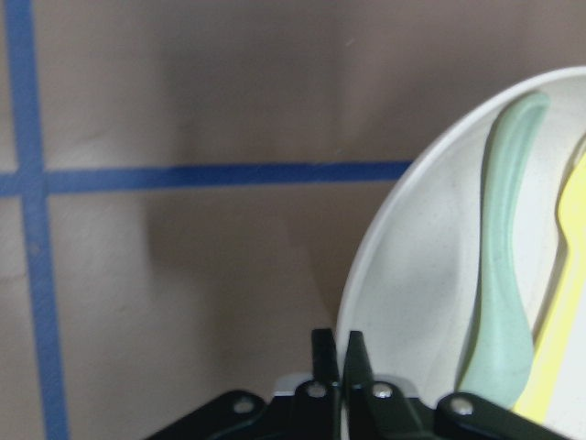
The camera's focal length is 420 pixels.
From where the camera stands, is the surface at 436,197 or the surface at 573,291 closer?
the surface at 436,197
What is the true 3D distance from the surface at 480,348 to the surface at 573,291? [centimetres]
6.0 cm
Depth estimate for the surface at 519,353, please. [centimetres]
19.1 cm
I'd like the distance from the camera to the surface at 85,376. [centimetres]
19.2 cm
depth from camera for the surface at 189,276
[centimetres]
19.8 cm
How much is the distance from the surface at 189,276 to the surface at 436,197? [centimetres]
11.5 cm
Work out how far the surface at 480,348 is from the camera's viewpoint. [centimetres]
18.4 cm
